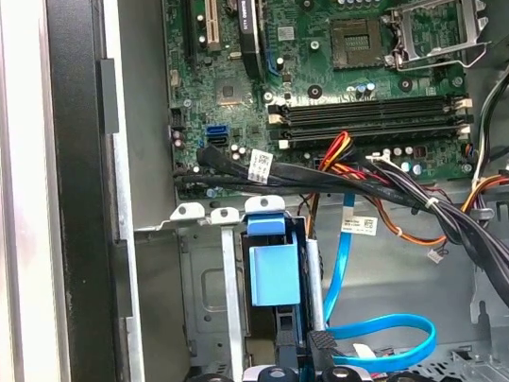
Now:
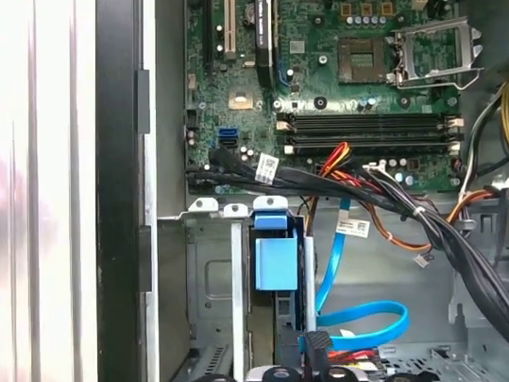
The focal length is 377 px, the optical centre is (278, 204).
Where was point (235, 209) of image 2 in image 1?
[224, 214]
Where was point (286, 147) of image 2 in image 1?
[281, 142]
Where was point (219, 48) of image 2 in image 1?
[201, 40]
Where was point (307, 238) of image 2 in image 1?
[309, 241]
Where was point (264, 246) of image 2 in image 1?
[259, 255]
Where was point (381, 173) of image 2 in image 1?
[387, 163]
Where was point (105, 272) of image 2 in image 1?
[75, 298]
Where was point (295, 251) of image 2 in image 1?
[295, 258]
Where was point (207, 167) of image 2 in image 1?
[196, 170]
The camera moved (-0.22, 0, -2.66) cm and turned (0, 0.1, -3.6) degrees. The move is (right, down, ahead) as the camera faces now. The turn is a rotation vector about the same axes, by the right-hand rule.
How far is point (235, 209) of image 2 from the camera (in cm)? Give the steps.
Match in image 1: (224, 214)
Lens distortion: small
With the camera's turn undone = (224, 214) rotated by (0, -0.1, 3.6) degrees = (223, 211)
Parallax in x = 223 - 235 = -12 px
Pixels from centre = 223 - 278 = -55 px
Depth = (focal length × move right - pixels from centre × move ahead) / parallax = (377 × (-0.22) - (-55) × (-2.66)) / (-12) = (-82.94 - 146.3) / (-12) = -229.24 / (-12) = 19.1 cm
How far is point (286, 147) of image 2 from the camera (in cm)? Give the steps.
Match in image 1: (281, 142)
Lens distortion: small
With the camera's turn undone = (281, 142) rotated by (0, -0.1, 3.6) degrees = (284, 142)
Parallax in y = 142 - 147 = -5 px, too small to triangulate
Estimated depth ≈ 31.5 cm
